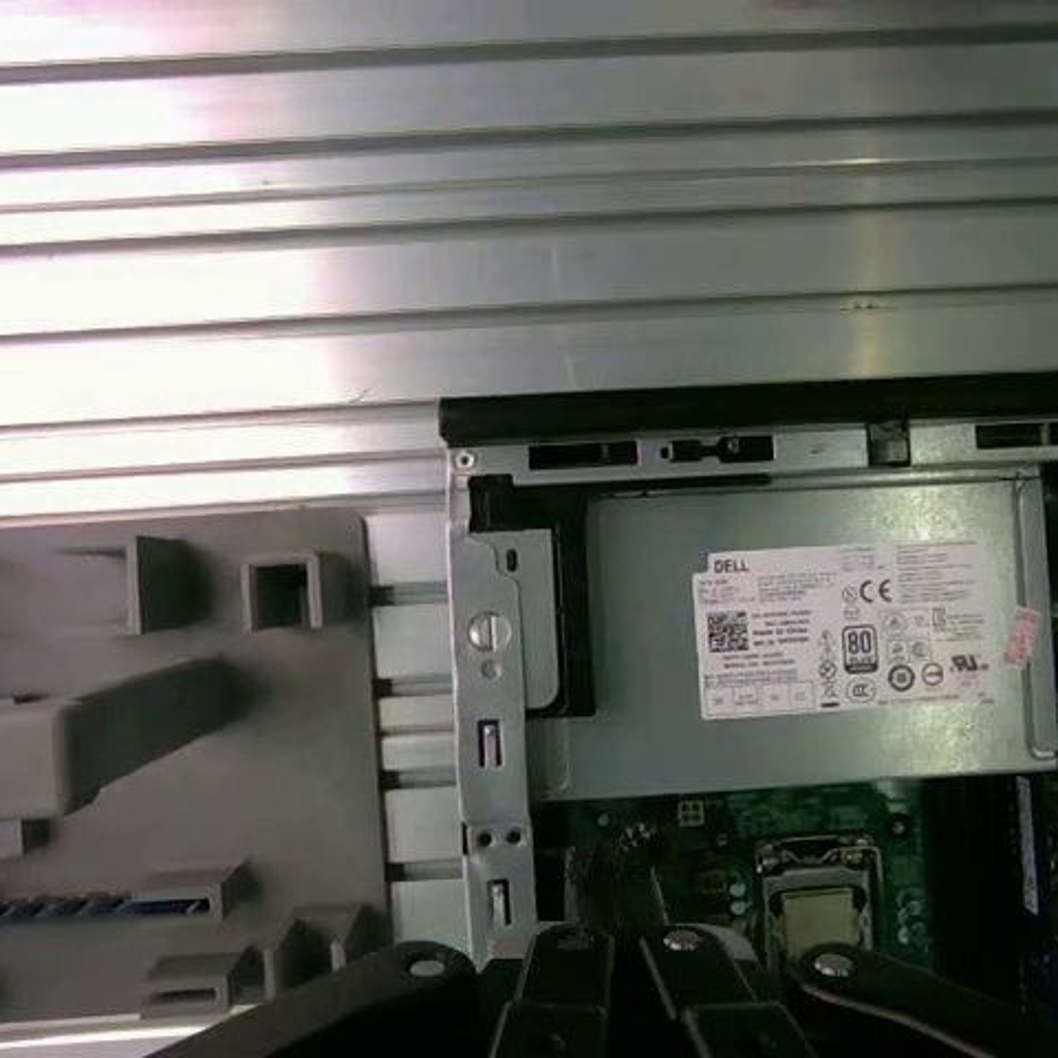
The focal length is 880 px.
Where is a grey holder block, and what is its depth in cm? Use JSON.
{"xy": [40, 761], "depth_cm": 23.0}
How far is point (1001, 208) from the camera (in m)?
0.388
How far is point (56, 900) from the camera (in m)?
0.358
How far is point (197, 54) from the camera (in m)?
0.381
